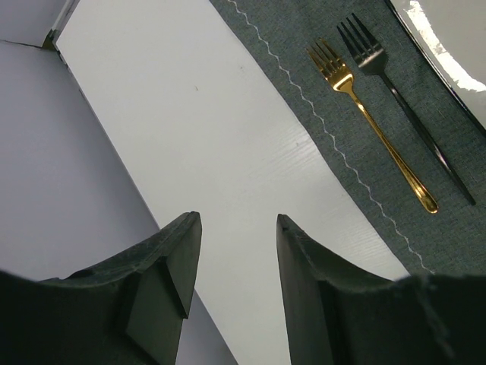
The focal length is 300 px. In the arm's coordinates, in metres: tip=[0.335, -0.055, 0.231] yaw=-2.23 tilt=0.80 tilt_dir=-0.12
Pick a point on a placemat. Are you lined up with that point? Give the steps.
Placemat: pixel (443, 242)
Spot straight below the gripper: (333, 162)
Error right in the picture ≈ 0.116 m
Error up in the picture ≈ -0.075 m
Picture right, in the arm's axes = (cos(yaw), sin(yaw)) = (cos(-2.23), sin(-2.23)) = (-0.612, -0.790)
Picture up, in the arm's axes = (-sin(yaw), cos(yaw)) = (0.790, -0.612)
Move = error right · picture right + error up · picture up = 0.116 · (-0.612, -0.790) + (-0.075) · (0.790, -0.612) = (-0.130, -0.046) m
New position = tip + move = (0.335, -0.055) + (-0.130, -0.046) = (0.205, -0.101) m
Length of the move = √((-0.130)² + (-0.046)²) = 0.138 m
Lined up (within 0.02 m)? 0.138 ≥ 0.02, so no
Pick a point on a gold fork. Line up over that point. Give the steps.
Gold fork: pixel (335, 70)
Spot straight below the gripper: (333, 162)
Error right in the picture ≈ -0.003 m
Error up in the picture ≈ 0.097 m
Picture right, in the arm's axes = (cos(yaw), sin(yaw)) = (cos(-2.23), sin(-2.23)) = (-0.612, -0.790)
Picture up, in the arm's axes = (-sin(yaw), cos(yaw)) = (0.790, -0.612)
Move = error right · picture right + error up · picture up = -0.003 · (-0.612, -0.790) + 0.097 · (0.790, -0.612) = (0.078, -0.057) m
New position = tip + move = (0.335, -0.055) + (0.078, -0.057) = (0.413, -0.112) m
Length of the move = √(0.078² + (-0.057)²) = 0.097 m
Lined up before moving (within 0.02 m)? 0.097 ≥ 0.02, so no
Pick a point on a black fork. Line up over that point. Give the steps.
Black fork: pixel (367, 51)
Spot straight below the gripper: (333, 162)
Error right in the picture ≈ 0.027 m
Error up in the picture ≈ 0.113 m
Picture right, in the arm's axes = (cos(yaw), sin(yaw)) = (cos(-2.23), sin(-2.23)) = (-0.612, -0.790)
Picture up, in the arm's axes = (-sin(yaw), cos(yaw)) = (0.790, -0.612)
Move = error right · picture right + error up · picture up = 0.027 · (-0.612, -0.790) + 0.113 · (0.790, -0.612) = (0.073, -0.090) m
New position = tip + move = (0.335, -0.055) + (0.073, -0.090) = (0.408, -0.145) m
Length of the move = √(0.073² + (-0.090)²) = 0.116 m
Lined up before moving (within 0.02 m)? 0.116 ≥ 0.02, so no
